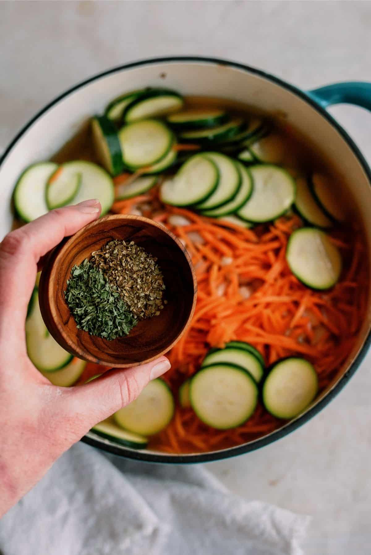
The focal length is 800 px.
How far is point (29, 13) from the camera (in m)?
0.513
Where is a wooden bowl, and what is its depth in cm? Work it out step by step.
Pixel: (146, 329)
Endpoints: (41, 313), (193, 273)
Span in the image = √((193 − 41)² + (313 − 273)²) = 157 px
Actual span ≈ 7.3 cm
Depth = focal length × actual span / span in the image = 800 × 7.3 / 157 = 37.2 cm
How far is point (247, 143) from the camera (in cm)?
48.7
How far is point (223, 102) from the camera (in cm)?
49.1
